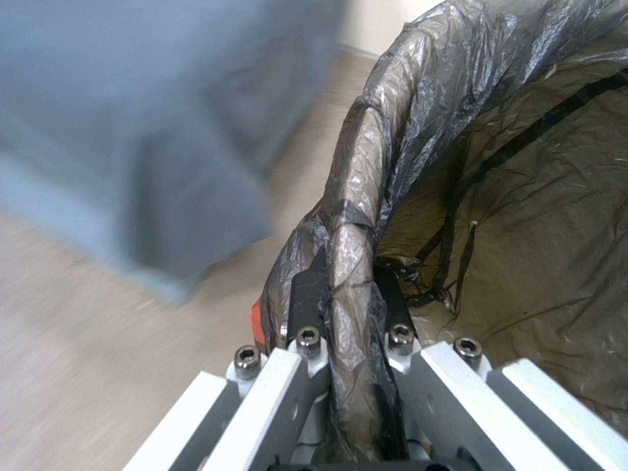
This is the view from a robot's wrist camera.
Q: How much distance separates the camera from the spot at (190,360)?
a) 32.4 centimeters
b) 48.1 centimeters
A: b)
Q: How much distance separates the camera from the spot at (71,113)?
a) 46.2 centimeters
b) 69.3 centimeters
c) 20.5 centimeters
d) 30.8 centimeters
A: d)
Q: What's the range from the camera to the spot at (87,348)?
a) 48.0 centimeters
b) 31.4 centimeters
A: a)
